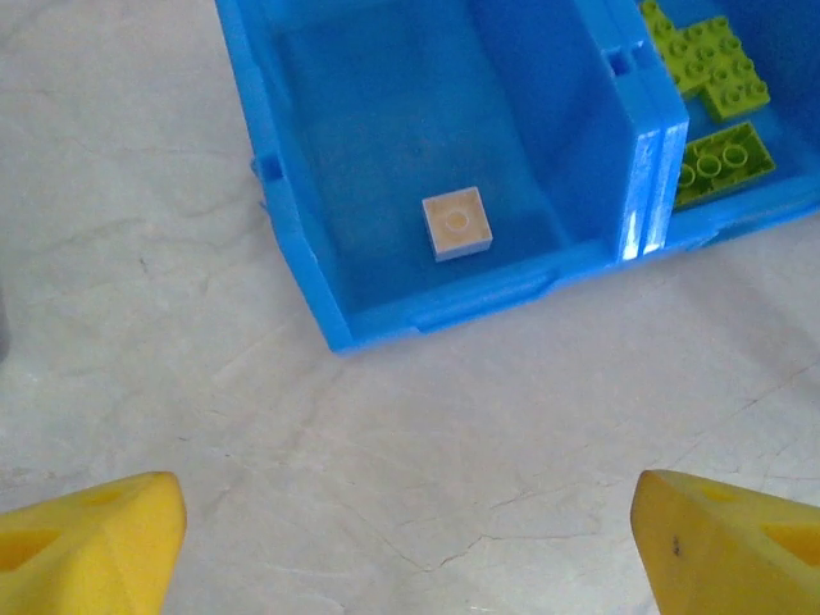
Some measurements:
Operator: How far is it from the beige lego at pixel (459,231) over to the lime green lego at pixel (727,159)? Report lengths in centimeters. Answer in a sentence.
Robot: From the beige lego at pixel (459,231) to the lime green lego at pixel (727,159) it is 15.7 centimeters.
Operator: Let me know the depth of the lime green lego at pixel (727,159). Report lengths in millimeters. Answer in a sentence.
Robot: The estimated depth of the lime green lego at pixel (727,159) from the camera is 280 millimeters.
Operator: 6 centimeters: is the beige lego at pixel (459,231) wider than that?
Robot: no
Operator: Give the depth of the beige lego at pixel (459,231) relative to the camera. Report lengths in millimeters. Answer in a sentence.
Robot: Along the camera's viewing axis, the beige lego at pixel (459,231) is 275 millimeters out.
